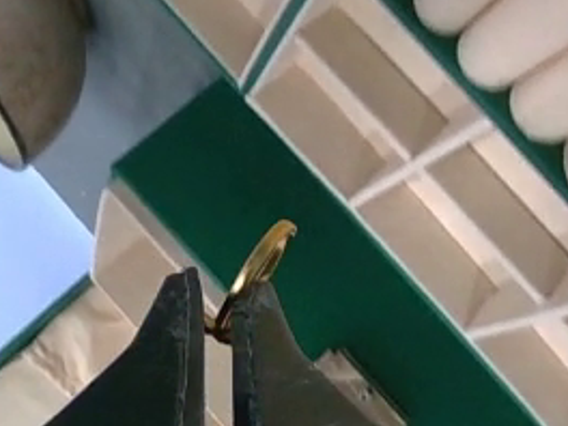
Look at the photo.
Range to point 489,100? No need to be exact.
about 7in
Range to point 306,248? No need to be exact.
about 12in
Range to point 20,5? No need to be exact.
about 13in
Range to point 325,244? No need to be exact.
about 12in
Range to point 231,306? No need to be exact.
about 5in
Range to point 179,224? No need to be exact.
about 11in
